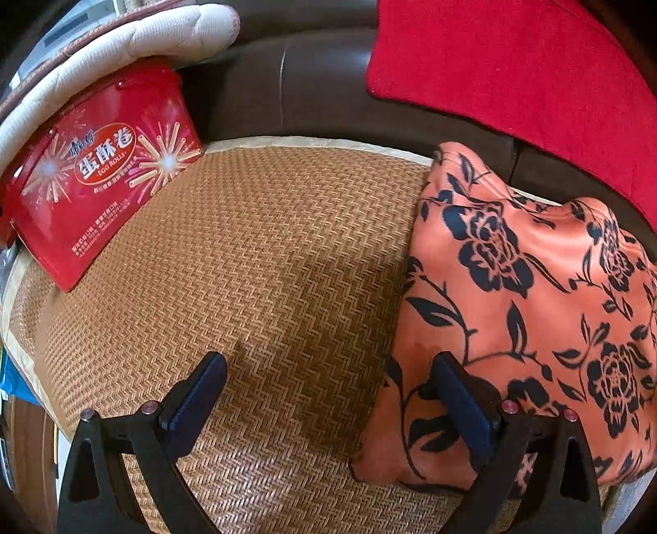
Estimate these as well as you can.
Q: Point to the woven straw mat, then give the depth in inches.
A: x=255, y=263, 7.2 inches
